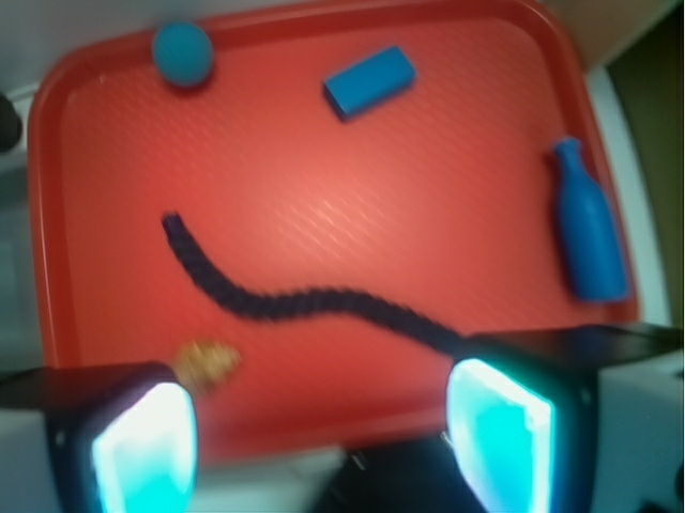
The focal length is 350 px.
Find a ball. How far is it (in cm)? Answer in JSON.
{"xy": [182, 47], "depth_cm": 23.2}
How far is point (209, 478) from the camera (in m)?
0.244
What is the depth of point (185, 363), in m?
0.229
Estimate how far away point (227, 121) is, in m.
0.258
